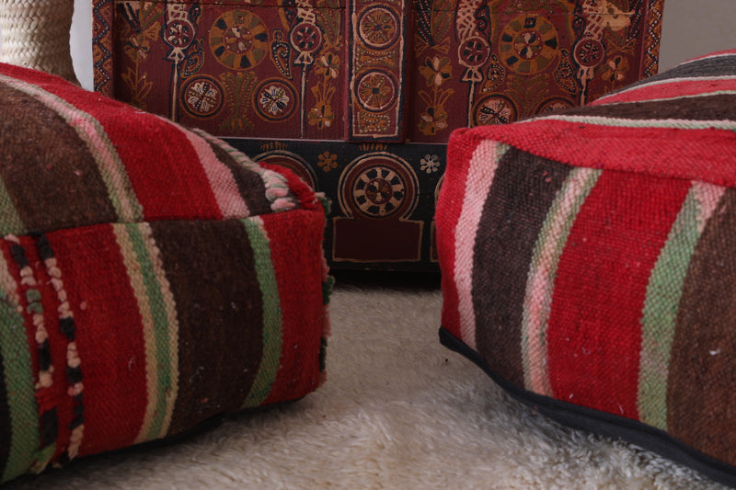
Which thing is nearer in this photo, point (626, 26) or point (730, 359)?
point (730, 359)

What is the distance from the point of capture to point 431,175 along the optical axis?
114 cm

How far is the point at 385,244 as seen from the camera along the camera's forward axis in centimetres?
116

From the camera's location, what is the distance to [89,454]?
526mm

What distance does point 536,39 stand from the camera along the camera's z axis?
112cm

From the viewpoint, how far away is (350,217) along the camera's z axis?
1.16 m

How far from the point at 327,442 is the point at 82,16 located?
1.72 metres

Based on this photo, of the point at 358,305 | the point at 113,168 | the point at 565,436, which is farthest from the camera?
the point at 358,305

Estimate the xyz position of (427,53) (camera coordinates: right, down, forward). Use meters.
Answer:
(0.10, -0.33, 1.13)

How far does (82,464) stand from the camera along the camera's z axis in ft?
1.85

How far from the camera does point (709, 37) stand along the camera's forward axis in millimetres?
2047

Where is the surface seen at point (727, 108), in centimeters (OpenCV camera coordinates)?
(31, -12, 57)

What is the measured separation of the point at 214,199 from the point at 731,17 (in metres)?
2.06

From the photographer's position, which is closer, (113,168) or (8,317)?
(8,317)

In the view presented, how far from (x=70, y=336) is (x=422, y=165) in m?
0.76

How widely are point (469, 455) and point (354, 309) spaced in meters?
0.47

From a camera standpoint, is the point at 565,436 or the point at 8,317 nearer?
the point at 8,317

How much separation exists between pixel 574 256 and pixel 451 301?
0.57 ft

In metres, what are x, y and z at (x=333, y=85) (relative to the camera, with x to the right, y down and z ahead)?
(-0.06, -0.28, 1.14)

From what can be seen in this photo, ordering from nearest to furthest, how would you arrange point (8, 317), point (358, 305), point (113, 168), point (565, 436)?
point (8, 317) < point (113, 168) < point (565, 436) < point (358, 305)

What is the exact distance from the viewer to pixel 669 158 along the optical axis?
520mm

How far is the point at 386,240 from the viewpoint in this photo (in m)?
1.16

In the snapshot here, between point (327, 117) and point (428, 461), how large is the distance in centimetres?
70
